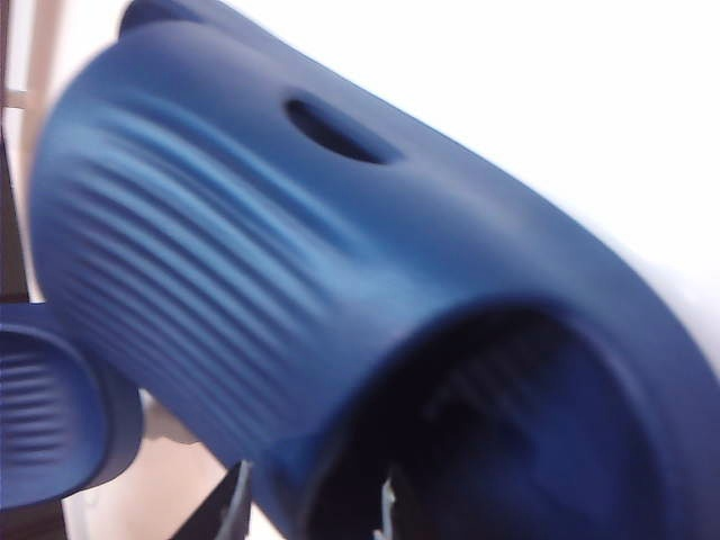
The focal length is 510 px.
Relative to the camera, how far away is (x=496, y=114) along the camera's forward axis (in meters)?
0.12

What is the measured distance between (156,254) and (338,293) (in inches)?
1.68

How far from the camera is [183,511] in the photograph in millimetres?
309

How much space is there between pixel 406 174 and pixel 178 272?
2.04 inches

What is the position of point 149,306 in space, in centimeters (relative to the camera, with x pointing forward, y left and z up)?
(11.3, 4.8, -0.8)

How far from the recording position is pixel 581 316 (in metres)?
0.09

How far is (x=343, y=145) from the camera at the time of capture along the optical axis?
121mm

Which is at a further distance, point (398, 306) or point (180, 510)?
point (180, 510)

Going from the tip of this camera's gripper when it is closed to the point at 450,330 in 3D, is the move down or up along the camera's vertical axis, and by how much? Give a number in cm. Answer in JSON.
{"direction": "up", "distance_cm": 2.6}

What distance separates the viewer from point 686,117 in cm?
9.0

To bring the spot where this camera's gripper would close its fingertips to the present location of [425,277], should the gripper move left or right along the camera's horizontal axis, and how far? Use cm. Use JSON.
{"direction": "right", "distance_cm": 1.9}

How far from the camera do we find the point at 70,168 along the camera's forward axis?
0.366ft

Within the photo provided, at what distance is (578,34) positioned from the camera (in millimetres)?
104

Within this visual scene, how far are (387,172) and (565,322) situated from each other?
0.150 ft

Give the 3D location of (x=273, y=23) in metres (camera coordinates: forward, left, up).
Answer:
(0.192, 0.035, 0.092)

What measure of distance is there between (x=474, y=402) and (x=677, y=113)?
0.07m

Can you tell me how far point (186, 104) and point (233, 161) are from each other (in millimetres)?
19

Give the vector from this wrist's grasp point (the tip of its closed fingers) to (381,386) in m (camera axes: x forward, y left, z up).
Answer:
(-0.003, -0.012, 0.016)

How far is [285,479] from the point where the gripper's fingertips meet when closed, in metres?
0.01

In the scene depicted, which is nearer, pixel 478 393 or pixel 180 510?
pixel 478 393

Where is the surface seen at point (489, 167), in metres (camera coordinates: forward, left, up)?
(0.121, -0.029, 0.024)

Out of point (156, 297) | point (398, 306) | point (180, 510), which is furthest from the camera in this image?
point (180, 510)

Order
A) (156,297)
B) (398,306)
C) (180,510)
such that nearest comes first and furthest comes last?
(398,306) → (156,297) → (180,510)

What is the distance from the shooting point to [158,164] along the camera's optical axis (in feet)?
0.35

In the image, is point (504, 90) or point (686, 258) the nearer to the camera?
point (686, 258)

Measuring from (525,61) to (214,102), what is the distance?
0.07 m

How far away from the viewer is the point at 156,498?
13.62 inches
